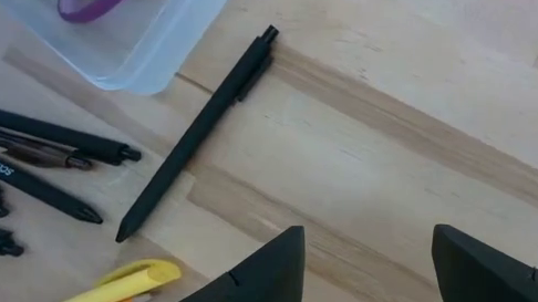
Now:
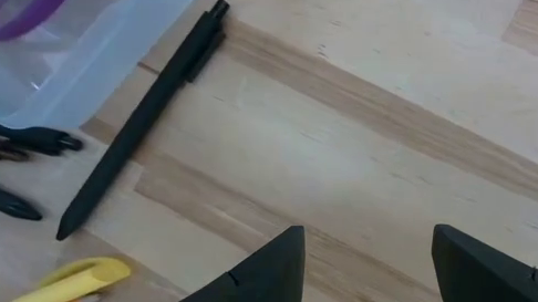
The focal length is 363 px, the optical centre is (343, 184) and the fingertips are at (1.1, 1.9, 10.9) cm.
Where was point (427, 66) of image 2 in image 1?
[463, 92]
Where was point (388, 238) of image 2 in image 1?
[422, 250]
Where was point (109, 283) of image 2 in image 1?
[162, 283]
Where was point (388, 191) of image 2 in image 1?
[422, 206]
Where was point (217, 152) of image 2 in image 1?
[263, 165]
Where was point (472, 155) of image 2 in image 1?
[504, 174]
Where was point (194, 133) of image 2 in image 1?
[242, 147]
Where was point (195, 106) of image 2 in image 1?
[244, 123]
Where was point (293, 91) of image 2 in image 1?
[336, 111]
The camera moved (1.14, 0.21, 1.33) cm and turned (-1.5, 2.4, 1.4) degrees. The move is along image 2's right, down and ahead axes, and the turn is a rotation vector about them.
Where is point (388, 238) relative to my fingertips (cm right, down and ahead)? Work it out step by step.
Match in image 1: (422, 250)
Lens distortion: small
Corrected for the turn = (422, 250) rotated by (1.5, -2.4, -1.4) degrees = (407, 238)
Shift in x = 407 - 388 = 19 px
Pixels from centre = 407 - 343 = 64 px
Depth = (focal length * move right - pixels from centre * move ahead) / shift = (363 * 1.14 - 64 * 1.33) / 19 = (413.82 - 85.12) / 19 = 328.7 / 19 = 17.3 cm
Right of the camera = (x - centre x) * depth / focal length = (388 - 343) * 17.3 / 363 = 2.1 cm
Down from the camera = (y - centre y) * depth / focal length = (238 - 184) * 17.3 / 363 = 2.6 cm
Offset = (right, down, depth) - fingertips = (2.1, 2.6, 17.3) - (1.1, 1.9, 10.9) = (1.0, 0.7, 6.4) cm
Would the fingertips close on that exact spot? no
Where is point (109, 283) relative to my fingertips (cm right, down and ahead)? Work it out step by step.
Match in image 1: (162, 283)
Lens distortion: small
Corrected for the turn = (162, 283) rotated by (1.5, -2.4, -1.4) degrees = (146, 280)
Shift in x = 146 - 109 = 37 px
Pixels from centre = 146 - 343 = -197 px
Depth = (focal length * move right - pixels from centre * move ahead) / shift = (363 * 1.14 - (-197) * 1.33) / 37 = (413.82 - (-262.01)) / 37 = 675.83 / 37 = 18.3 cm
Right of the camera ~ -12.0 cm
Down from the camera ~ 5.1 cm
Offset = (right, down, depth) - fingertips = (-12.0, 5.1, 18.3) - (1.1, 1.9, 10.9) = (-13.1, 3.2, 7.4) cm
Would the fingertips close on that exact spot? no
